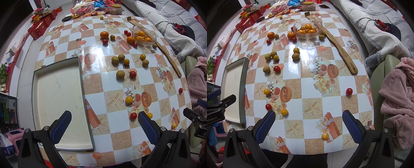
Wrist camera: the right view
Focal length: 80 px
The camera sees the yellow tomato at (325, 136) at a depth of 203 millimetres.
Ranking the surface at (265, 110) and the surface at (318, 144) by depth, the farther comes out as the surface at (265, 110).
The surface at (245, 87) lies at roughly 265 millimetres from the camera.
Comparing the surface at (320, 152) with the surface at (307, 54), the nearer to the camera is the surface at (320, 152).
The actual distance between the surface at (265, 110) and the surface at (320, 152) is close to 239 millimetres.
The table at (310, 80) lies at roughly 259 millimetres from the camera.
